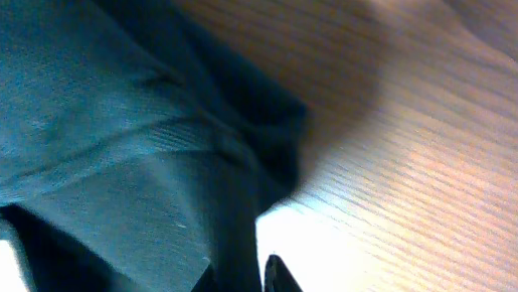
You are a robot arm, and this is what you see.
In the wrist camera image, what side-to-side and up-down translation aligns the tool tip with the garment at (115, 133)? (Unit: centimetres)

Left: 5.4 cm, up: 2.6 cm

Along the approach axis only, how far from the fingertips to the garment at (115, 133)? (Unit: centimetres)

5.4 cm

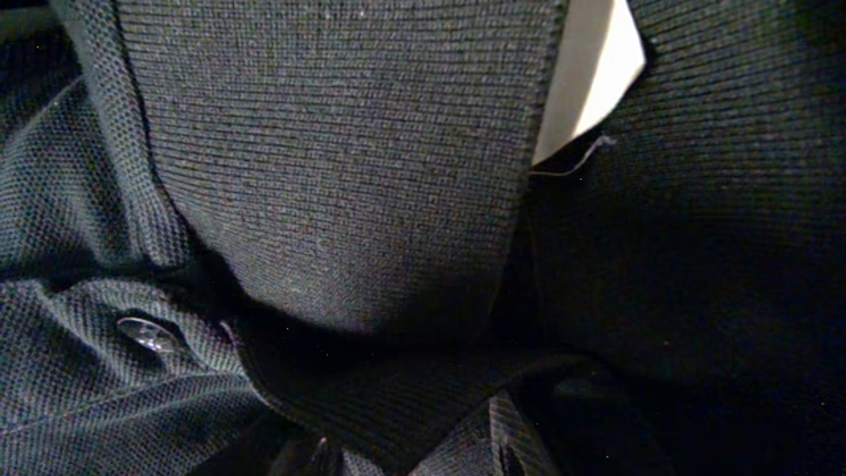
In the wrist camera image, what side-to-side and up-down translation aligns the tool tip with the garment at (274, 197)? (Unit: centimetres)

Left: 2.7 cm, up: 4.4 cm

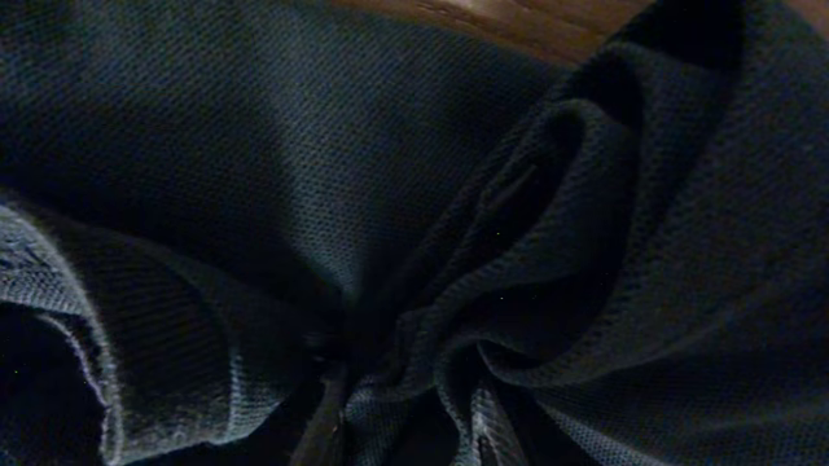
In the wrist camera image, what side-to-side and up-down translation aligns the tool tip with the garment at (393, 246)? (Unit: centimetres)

Left: 0.4 cm, up: 2.9 cm

